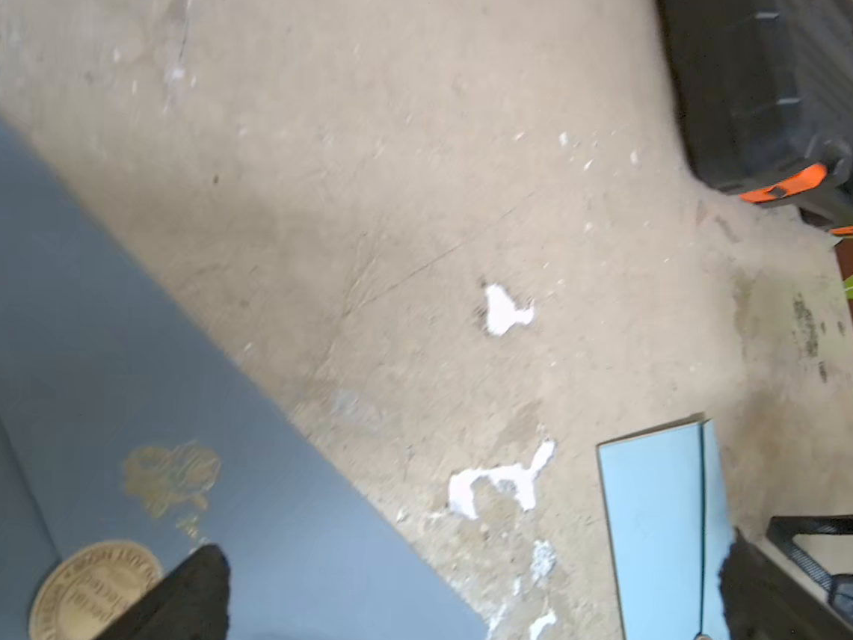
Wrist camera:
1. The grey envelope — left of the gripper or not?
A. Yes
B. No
A
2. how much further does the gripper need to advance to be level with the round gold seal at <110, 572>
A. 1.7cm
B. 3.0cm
A
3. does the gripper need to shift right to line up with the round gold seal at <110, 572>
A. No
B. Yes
A
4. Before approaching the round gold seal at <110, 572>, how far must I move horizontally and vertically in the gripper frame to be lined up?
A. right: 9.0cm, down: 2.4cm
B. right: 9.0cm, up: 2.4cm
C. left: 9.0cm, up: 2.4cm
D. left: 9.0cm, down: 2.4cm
D
